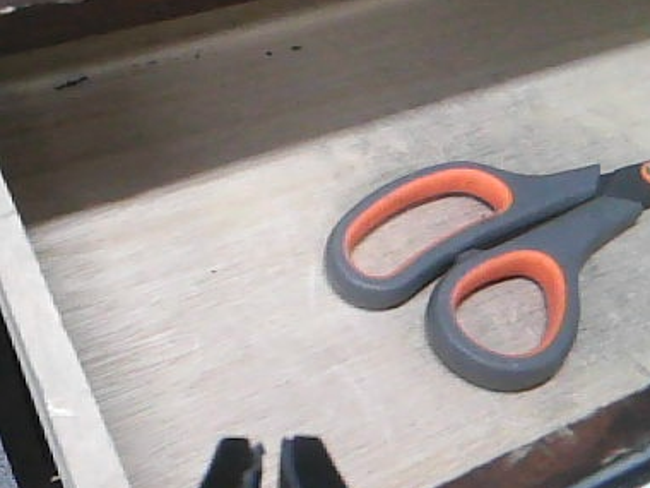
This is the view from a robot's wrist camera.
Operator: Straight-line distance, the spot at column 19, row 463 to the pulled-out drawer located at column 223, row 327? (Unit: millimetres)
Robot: 114
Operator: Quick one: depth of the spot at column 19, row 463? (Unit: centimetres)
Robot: 30.1
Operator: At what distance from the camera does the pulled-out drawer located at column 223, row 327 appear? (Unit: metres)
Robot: 0.243
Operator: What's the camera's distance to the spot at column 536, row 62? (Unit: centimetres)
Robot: 34.4
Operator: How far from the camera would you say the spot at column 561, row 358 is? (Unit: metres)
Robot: 0.242
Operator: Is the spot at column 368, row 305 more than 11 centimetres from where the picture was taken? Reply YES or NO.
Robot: YES
